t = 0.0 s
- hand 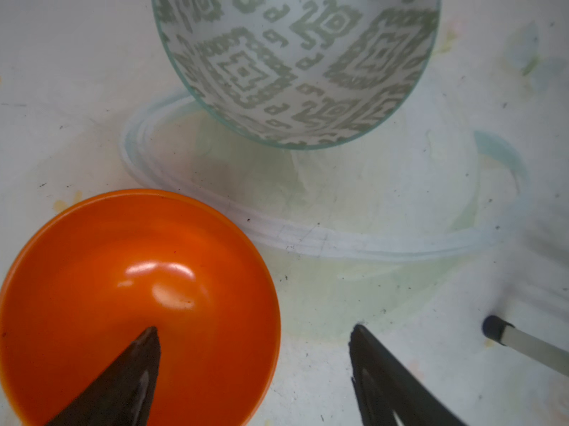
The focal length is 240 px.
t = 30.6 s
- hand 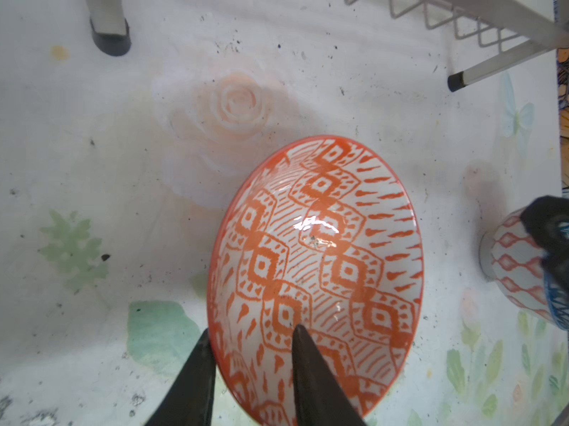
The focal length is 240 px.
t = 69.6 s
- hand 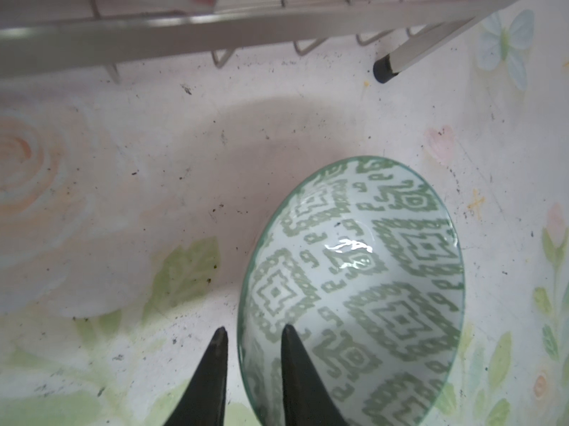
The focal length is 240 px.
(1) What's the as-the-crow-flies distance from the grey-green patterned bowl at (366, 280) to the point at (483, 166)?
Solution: 180 millimeters
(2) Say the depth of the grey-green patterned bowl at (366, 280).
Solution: 150 millimeters
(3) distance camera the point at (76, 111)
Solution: 100 millimeters
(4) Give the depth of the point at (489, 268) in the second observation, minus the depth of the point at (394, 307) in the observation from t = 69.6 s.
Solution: 155 millimeters
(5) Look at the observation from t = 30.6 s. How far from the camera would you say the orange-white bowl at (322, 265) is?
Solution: 146 millimeters
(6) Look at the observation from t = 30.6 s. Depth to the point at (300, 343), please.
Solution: 85 millimeters
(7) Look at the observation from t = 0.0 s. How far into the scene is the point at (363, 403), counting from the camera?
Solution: 92 millimeters
